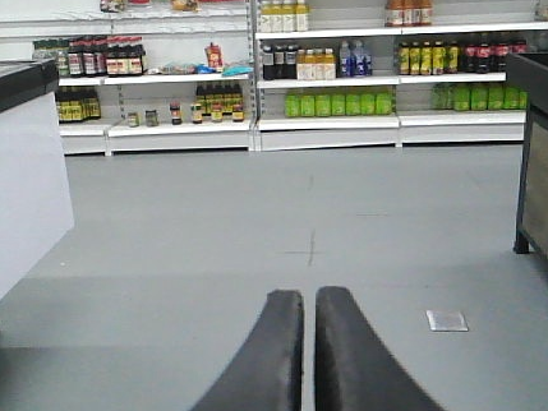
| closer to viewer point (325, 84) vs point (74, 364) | point (74, 364) |
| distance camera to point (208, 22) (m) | 4.12 |
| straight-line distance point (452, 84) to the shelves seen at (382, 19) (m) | 0.62 |
